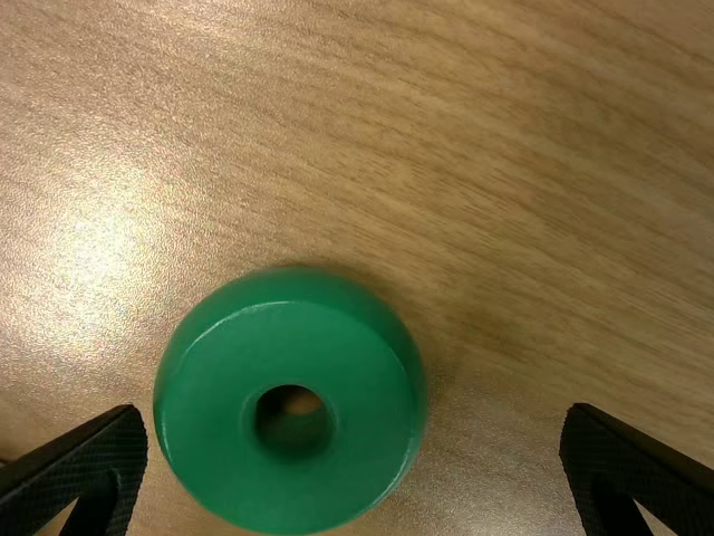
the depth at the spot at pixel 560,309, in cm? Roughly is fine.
The camera is 11 cm from the spot at pixel 560,309.
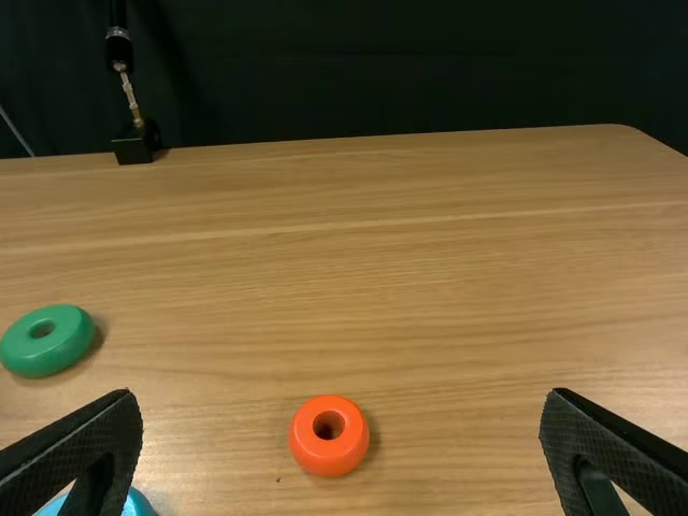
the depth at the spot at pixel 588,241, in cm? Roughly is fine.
The camera is 38 cm from the spot at pixel 588,241.
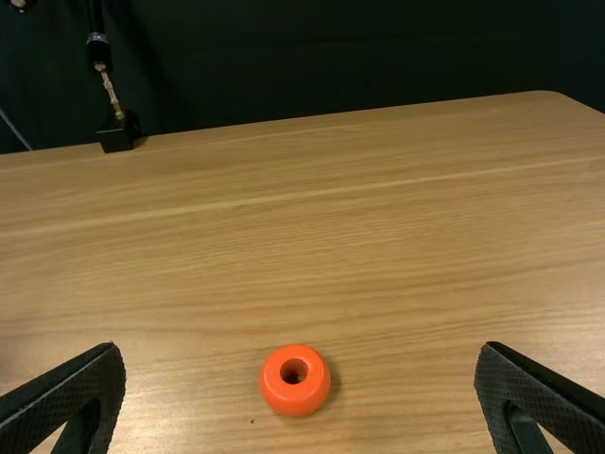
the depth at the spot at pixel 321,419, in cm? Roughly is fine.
The camera is 22 cm from the spot at pixel 321,419.
